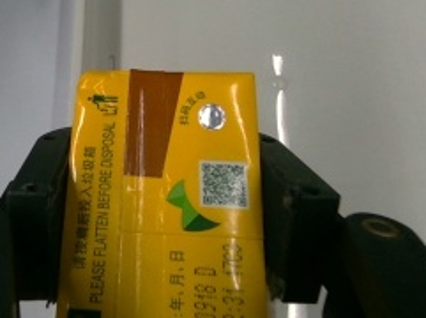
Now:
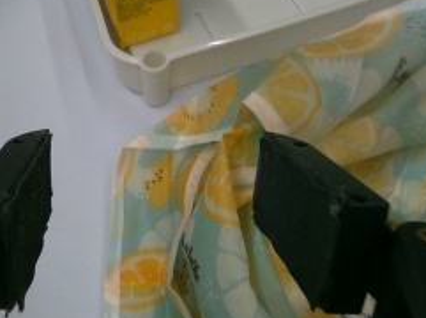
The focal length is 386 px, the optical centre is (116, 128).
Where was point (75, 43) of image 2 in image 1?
hidden
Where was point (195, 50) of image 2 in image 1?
out of view
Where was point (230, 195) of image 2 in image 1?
out of view
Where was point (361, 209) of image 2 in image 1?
on the gripper
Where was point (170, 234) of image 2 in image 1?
out of view
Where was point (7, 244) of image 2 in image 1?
on the gripper
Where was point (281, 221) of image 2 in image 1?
on the gripper
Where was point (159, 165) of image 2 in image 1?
out of view
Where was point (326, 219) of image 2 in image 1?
on the gripper
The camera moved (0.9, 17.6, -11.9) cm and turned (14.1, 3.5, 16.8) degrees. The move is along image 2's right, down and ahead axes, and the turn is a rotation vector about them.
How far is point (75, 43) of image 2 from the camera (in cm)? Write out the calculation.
Same point in image 1: hidden, so can't triangulate
Depth ~ 27.7 cm
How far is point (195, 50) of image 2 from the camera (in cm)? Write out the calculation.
Same point in image 1: out of view, so can't triangulate
Depth ~ 21.0 cm
